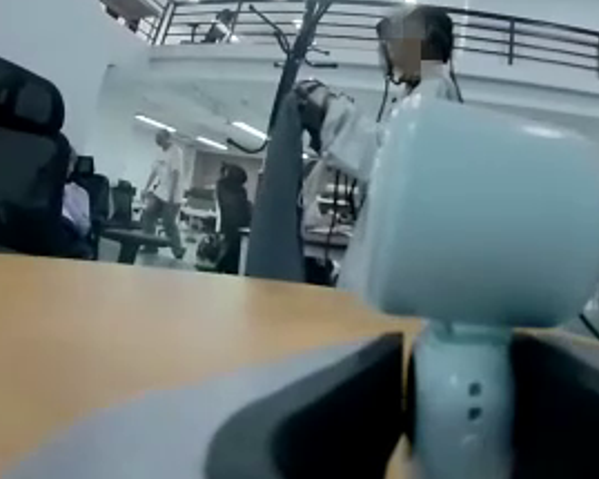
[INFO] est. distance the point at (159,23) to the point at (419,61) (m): 4.59
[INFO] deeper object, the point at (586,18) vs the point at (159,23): point at (159,23)
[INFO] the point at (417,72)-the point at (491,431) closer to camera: point at (491,431)
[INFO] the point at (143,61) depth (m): 4.00
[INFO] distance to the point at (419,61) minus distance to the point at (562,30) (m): -1.69
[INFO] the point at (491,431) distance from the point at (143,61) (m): 4.95
